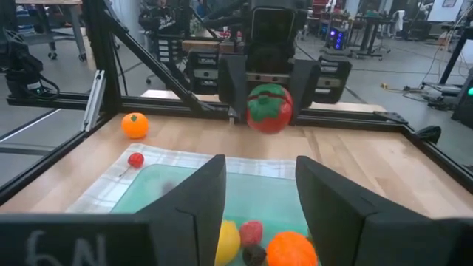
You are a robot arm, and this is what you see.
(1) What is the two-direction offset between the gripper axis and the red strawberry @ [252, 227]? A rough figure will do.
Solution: It's 1 centimeter to the right and 15 centimeters down.
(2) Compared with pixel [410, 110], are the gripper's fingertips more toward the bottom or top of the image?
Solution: The gripper's fingertips are closer to the bottom edge than pixel [410, 110].
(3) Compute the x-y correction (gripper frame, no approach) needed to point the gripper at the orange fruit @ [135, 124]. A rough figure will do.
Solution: The alignment correction needed for the orange fruit @ [135, 124] in the gripper's own frame is 21 centimeters to the left and 10 centimeters down.
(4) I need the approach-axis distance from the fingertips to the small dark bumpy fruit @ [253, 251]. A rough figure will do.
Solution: Still 10 centimeters.
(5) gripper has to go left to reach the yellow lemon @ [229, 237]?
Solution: Yes.
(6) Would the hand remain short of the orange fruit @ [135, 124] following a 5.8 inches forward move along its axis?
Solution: Yes.
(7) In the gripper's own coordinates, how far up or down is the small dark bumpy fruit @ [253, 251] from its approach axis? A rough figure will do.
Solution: Go 15 centimeters down.
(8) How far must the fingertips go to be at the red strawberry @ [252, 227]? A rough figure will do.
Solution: 20 centimeters, roughly.
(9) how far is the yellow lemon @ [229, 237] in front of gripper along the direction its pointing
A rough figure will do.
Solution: Close to 10 centimeters.
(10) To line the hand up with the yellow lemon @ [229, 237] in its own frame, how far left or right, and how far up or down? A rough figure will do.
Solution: Aligning the claw with the yellow lemon @ [229, 237] in gripper coordinates takes 2 centimeters to the left and 14 centimeters down.
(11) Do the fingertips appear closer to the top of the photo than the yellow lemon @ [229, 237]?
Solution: Yes.
